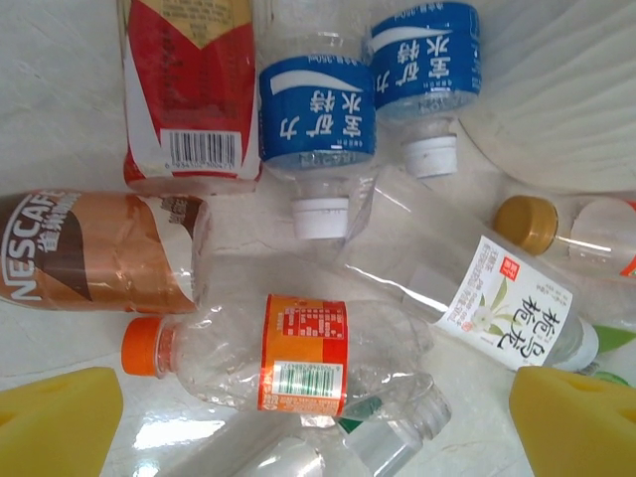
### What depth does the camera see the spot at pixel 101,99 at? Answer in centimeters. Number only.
21.5

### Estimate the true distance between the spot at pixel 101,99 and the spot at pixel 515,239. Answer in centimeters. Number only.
26.6

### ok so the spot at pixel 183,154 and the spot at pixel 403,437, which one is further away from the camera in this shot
spot at pixel 403,437

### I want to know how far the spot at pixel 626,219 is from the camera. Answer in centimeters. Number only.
25.5

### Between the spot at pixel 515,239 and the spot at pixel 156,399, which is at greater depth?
spot at pixel 515,239

